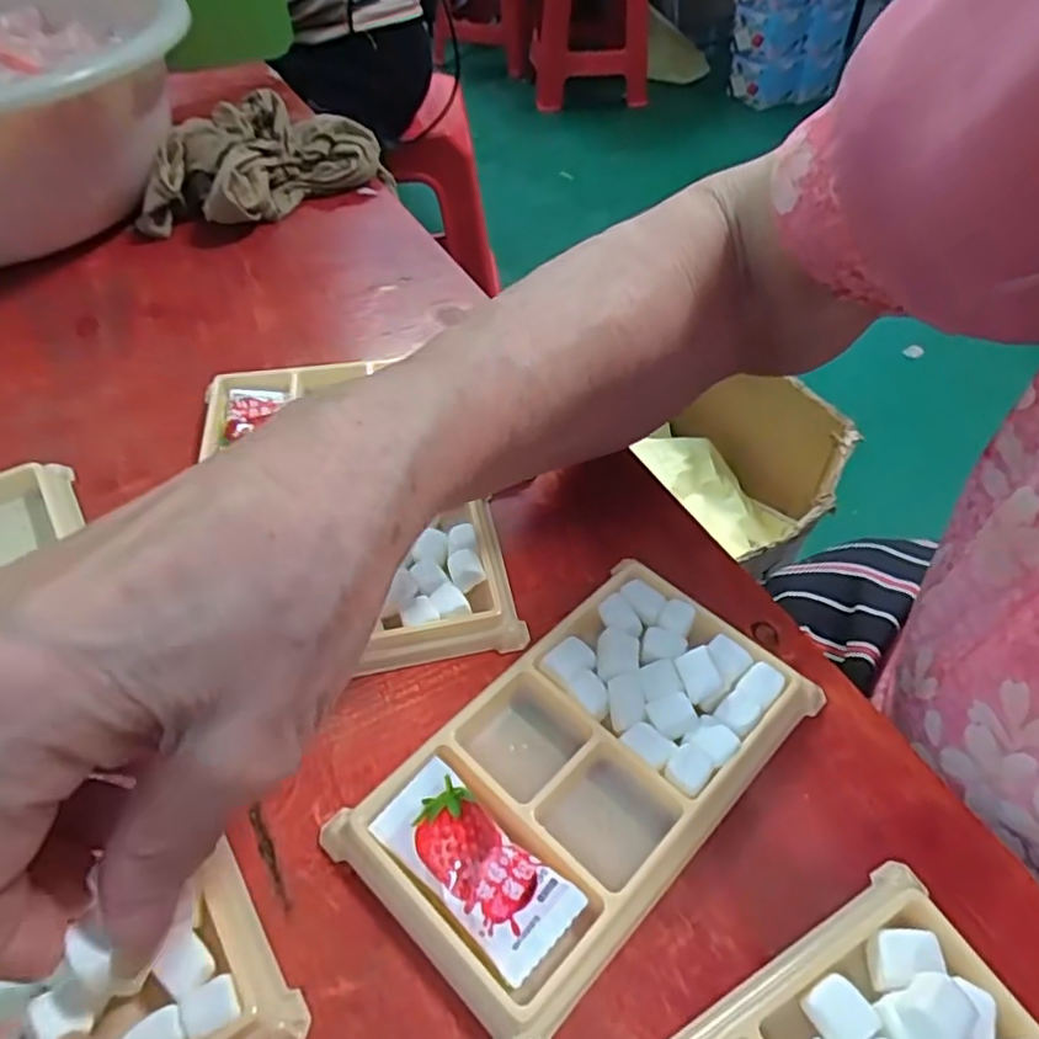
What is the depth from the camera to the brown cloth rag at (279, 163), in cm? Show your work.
Edges: (135, 224), (379, 145)
Physical span parallel to the image plane ≈ 15.8 cm
Span in pixels = √((379 − 135)² + (224 − 145)²) = 256 px
Focal length ≈ 740 px
Depth = focal length × physical span ÷ span in pixels = 740 × 15.8 ÷ 256 = 45.7 cm
